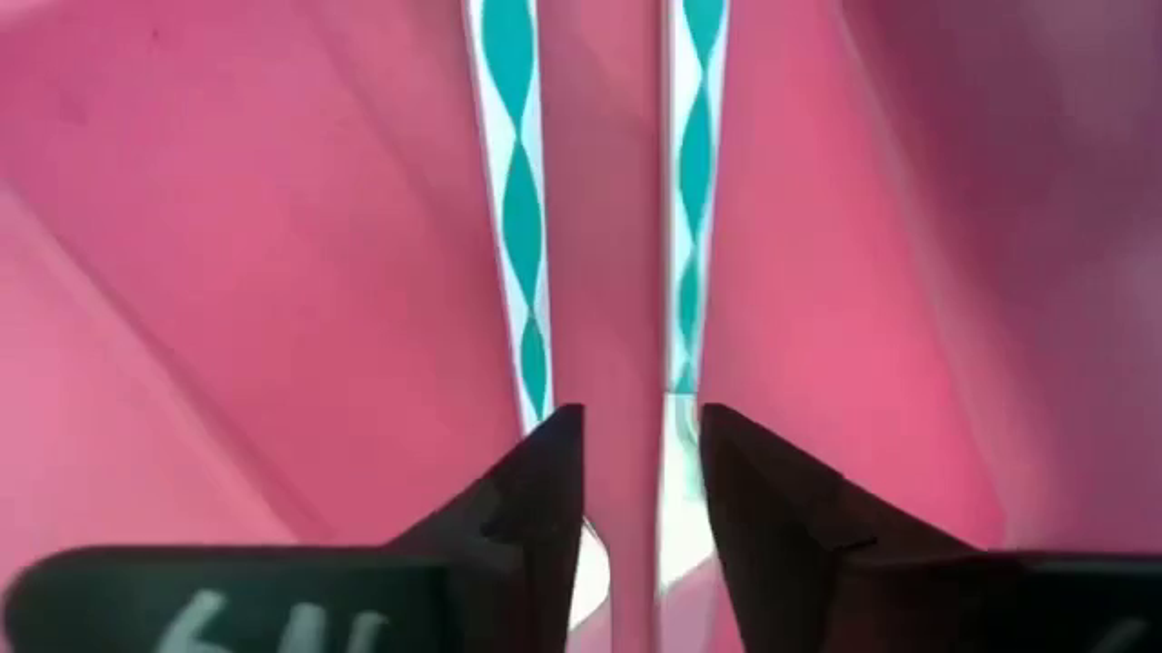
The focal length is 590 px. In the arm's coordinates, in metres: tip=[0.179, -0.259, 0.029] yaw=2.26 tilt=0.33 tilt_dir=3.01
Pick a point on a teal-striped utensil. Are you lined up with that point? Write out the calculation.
Teal-striped utensil: at (518, 73)
Where the gripper would land: (604, 392)
Offset right in the image ~ -0.019 m
Offset up in the image ~ 0.070 m
Image right, in the arm's axes = (cos(yaw), sin(yaw)) = (cos(2.26), sin(2.26)) = (-0.636, 0.772)
Image up, in the arm's axes = (-sin(yaw), cos(yaw)) = (-0.772, -0.636)
Move = offset right * image right + offset up * image up = -0.019 * (-0.636, 0.772) + 0.070 * (-0.772, -0.636) = (-0.042, -0.059) m
Goal = tip + move = (0.179, -0.259) + (-0.042, -0.059) = (0.137, -0.318) m
Length of the move = sqrt((-0.042)**2 + (-0.059)**2) = 0.072 m
Lined up (within 0.02 m)? 0.072 >= 0.02, so no
